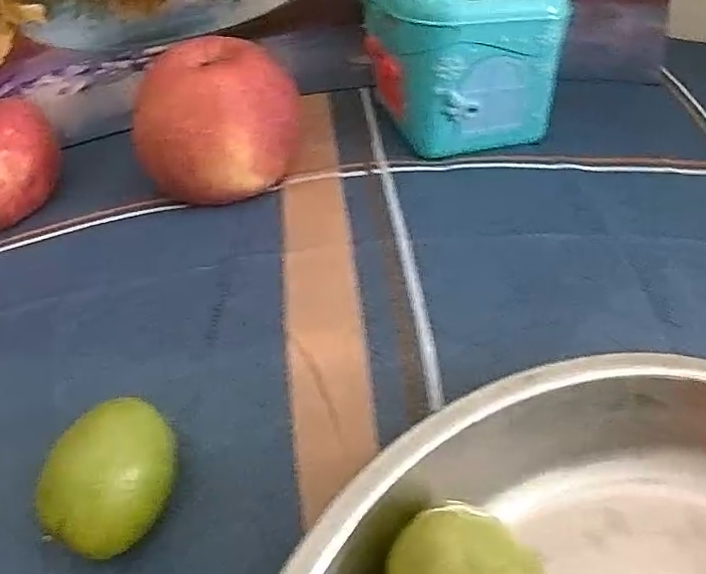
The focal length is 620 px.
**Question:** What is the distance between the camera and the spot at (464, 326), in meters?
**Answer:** It's 0.204 meters away.

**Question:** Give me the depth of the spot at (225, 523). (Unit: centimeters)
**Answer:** 16.9 centimeters, roughly.

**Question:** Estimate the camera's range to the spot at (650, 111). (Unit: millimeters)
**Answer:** That's 313 millimeters.

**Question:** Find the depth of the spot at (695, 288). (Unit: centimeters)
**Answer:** Around 21.7 centimeters.

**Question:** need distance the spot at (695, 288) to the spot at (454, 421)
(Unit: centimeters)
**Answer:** roughly 13.0 centimeters

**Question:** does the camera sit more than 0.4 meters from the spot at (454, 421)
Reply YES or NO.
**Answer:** NO

